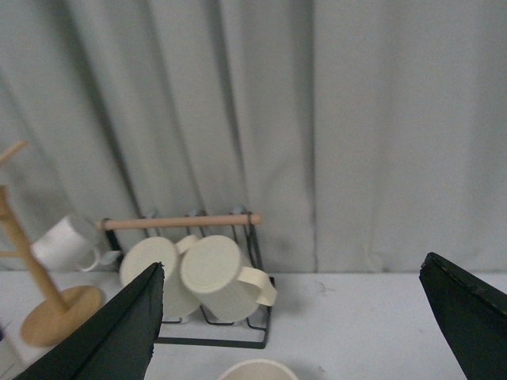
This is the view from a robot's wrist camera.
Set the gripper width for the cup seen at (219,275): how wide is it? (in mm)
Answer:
I'd estimate 71 mm.
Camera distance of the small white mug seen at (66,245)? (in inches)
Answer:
About 18.3 in from the camera.
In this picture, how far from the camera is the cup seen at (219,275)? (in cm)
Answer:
Depth: 34.9 cm.
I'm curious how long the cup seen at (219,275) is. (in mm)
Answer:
Approximately 116 mm.
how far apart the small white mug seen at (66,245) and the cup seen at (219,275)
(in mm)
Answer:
roughly 266 mm
